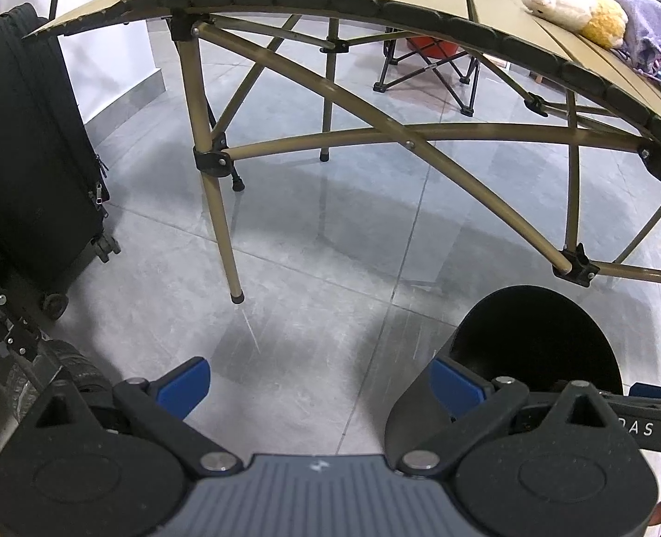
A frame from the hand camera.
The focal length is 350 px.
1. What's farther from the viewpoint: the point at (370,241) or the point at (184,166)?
point at (184,166)
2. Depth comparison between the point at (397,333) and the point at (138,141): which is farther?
point at (138,141)
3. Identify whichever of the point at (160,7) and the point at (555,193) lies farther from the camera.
point at (555,193)
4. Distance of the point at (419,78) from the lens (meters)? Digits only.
1.174
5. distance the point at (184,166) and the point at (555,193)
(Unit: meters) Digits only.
1.029
